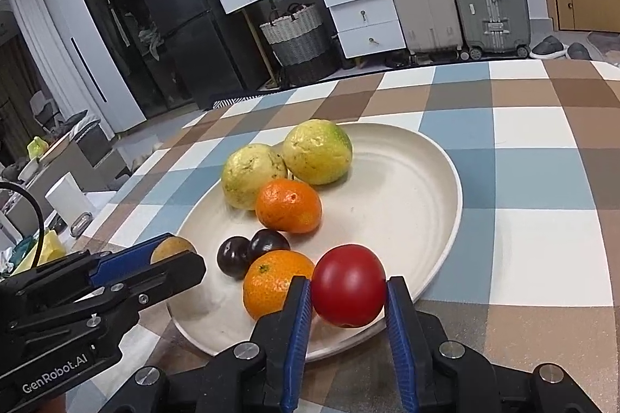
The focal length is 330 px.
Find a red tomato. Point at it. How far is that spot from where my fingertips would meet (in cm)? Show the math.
Where the fingertips would meet: at (349, 299), depth ~ 12.9 cm
Red tomato: at (347, 283), depth ~ 11.2 cm
Ahead = object depth - fingertip depth = 11.2 - 12.9 = -1.7 cm
Right of the fingertips ~ -0.1 cm
Down from the fingertips ~ -1.1 cm
Straight-line distance = sqrt(ahead**2 + right**2 + down**2) = sqrt((-1.7)**2 + (-0.1)**2 + (-1.1)**2) = 2.0 cm
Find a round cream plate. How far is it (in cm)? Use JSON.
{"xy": [396, 205], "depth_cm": 20.9}
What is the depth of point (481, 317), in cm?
14.1
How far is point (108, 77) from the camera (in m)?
2.344
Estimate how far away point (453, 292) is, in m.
0.156
